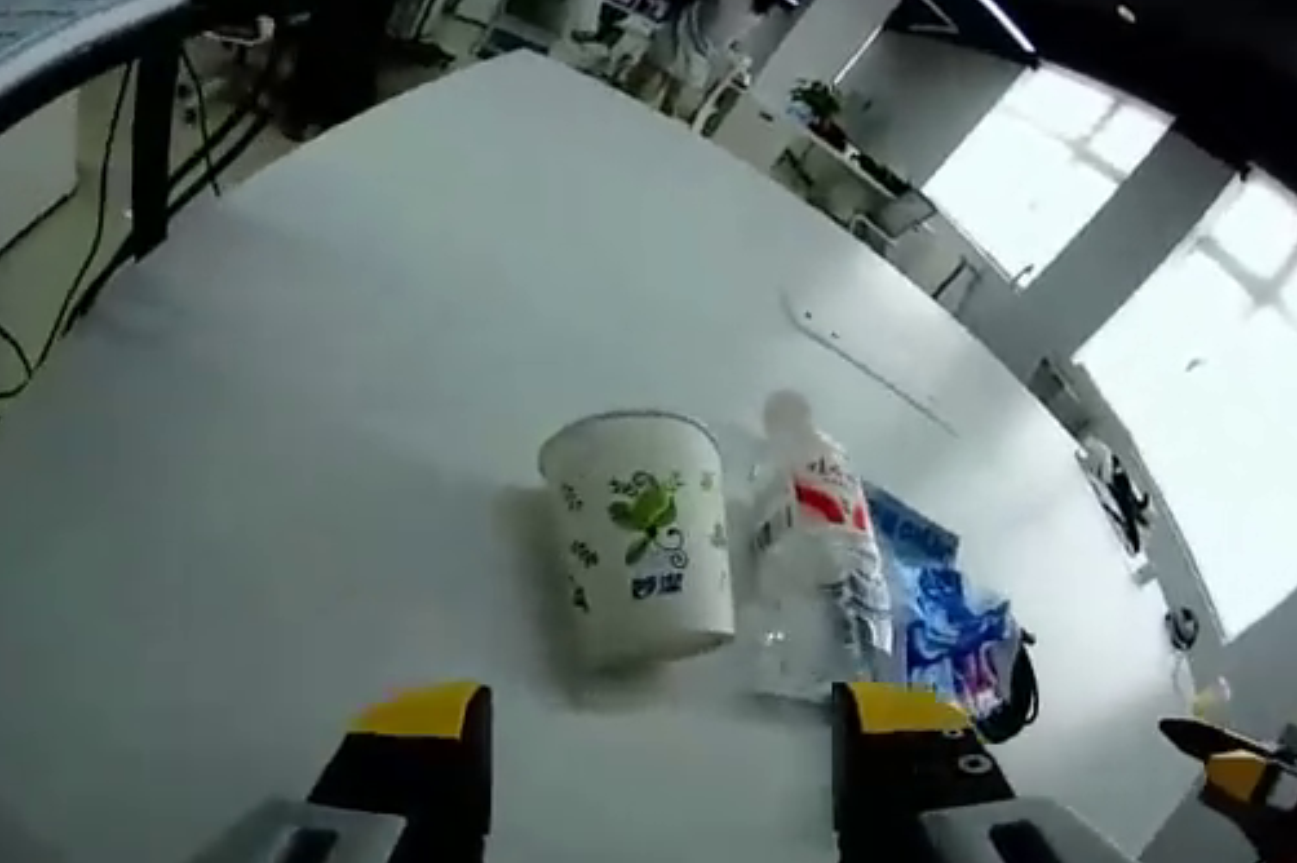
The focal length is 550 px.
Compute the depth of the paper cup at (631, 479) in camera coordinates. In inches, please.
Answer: 7.3
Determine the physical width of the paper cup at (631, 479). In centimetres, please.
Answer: 5.9
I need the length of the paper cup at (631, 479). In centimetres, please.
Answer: 8.7
